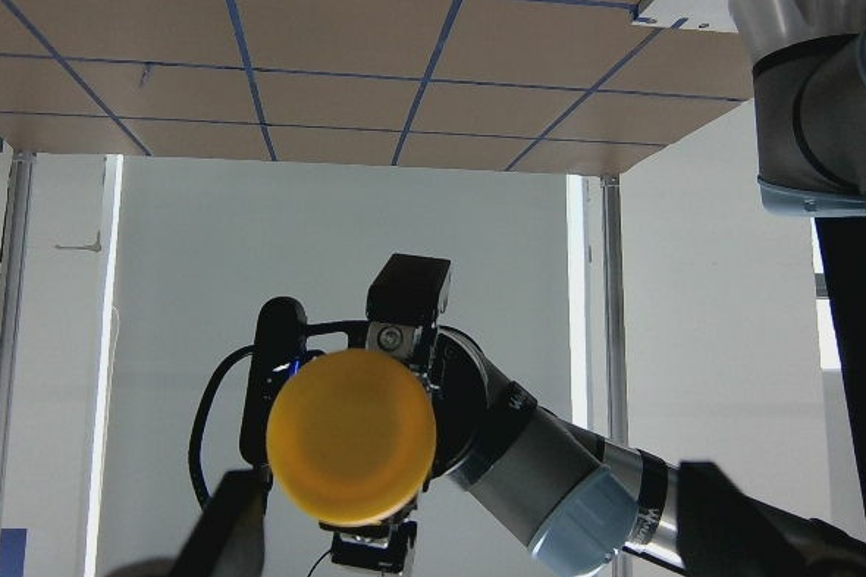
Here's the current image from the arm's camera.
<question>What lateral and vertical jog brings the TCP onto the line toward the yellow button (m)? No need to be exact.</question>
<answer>left 0.03 meters and up 0.01 meters</answer>
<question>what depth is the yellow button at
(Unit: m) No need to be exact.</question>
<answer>0.16 meters</answer>
